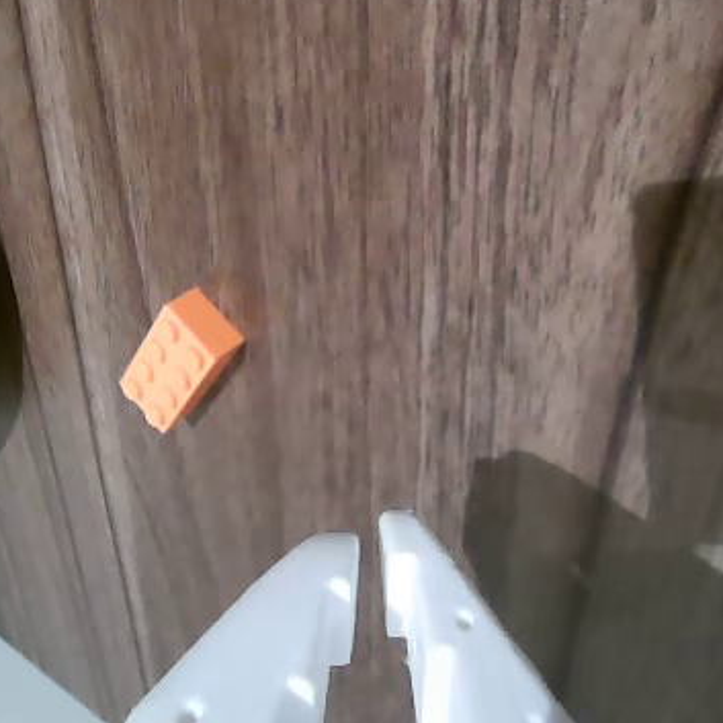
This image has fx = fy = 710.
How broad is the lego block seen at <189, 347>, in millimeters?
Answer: Something like 20 mm.
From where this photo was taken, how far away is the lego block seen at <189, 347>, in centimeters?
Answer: 16.1 cm from the camera.
